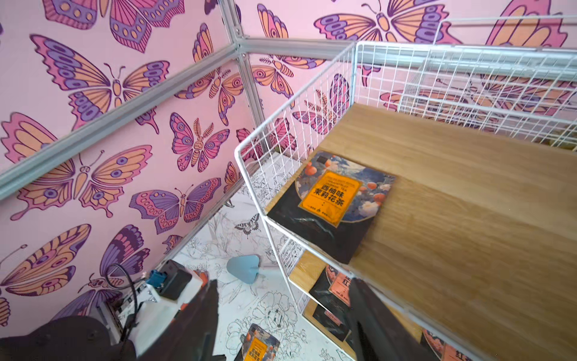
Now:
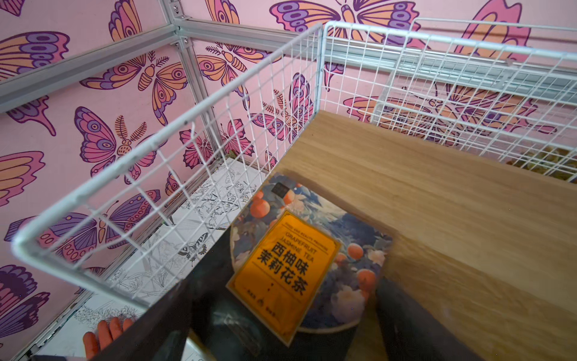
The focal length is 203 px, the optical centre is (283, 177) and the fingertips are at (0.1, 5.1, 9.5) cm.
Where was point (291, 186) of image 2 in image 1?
[328, 157]
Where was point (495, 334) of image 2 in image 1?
[455, 225]
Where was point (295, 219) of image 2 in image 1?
[333, 173]
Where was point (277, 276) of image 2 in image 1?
[326, 199]
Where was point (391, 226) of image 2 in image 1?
[398, 173]
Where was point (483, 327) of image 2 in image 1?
[448, 222]
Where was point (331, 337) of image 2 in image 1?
[359, 224]
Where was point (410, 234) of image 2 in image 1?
[411, 178]
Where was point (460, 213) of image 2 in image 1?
[450, 166]
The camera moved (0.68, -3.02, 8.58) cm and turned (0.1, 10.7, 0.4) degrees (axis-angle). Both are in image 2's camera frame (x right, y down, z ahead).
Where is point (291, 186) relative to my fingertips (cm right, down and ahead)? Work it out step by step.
Match in image 1: (328, 157)
Lens distortion: small, but non-square pixels can throw off triangulation
Estimated depth ≈ 13.8 cm
Right of the camera = (x - centre x) × depth / focal length = (291 - 283) × 13.8 / 203 = 0.5 cm
Down from the camera = (y - centre y) × depth / focal length = (186 - 177) × 13.8 / 203 = 0.6 cm
From the fingertips = (right, down, depth) - fingertips = (0.5, 0.6, 13.8) - (0.1, 5.1, 9.5) = (0.4, -4.5, 4.3) cm
Is that point where the fingertips would close? no
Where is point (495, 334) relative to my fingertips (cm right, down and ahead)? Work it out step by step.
Match in image 1: (455, 225)
Lens distortion: small
Without the rotation = (455, 225) rotated by (-0.1, -10.7, -0.4) degrees = (399, 219)
Disparity in y = 219 - 334 = -115 px
Pixels from centre = 219 - 177 = 42 px
Depth = (focal length × move down - pixels from centre × move ahead) / disparity = (203 × (-3.02) - 42 × 8.58) / (-115) = (-613.06 - 360.36) / (-115) = -973.42 / (-115) = 8.5 cm
Right of the camera ≈ 8.9 cm
Down from the camera ≈ 6.1 cm
From the fingertips = (right, down, depth) - fingertips = (8.9, 6.1, 8.5) - (0.1, 5.1, 9.5) = (8.8, 1.0, -1.0) cm
Is that point where the fingertips would close? no
